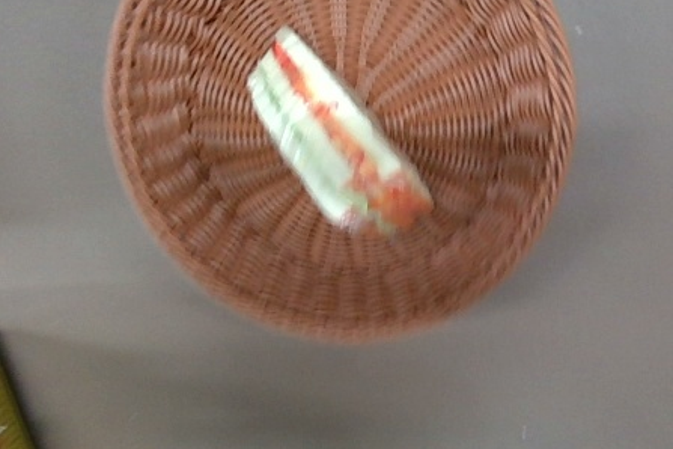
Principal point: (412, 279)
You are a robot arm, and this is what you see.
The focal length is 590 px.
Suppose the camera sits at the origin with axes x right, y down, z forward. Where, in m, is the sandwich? (-0.040, -0.067, 0.316)
